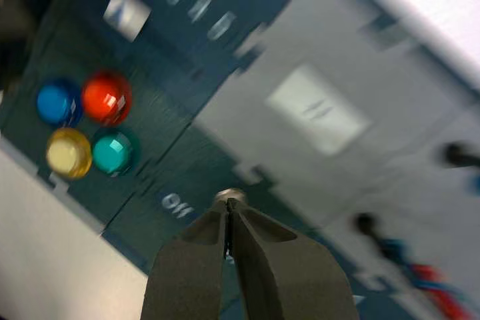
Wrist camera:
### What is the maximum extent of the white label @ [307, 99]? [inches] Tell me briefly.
2 in end to end.

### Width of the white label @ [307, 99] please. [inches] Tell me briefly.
It's about 1 in across.

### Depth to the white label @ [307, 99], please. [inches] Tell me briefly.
The camera is 6 in from the white label @ [307, 99].

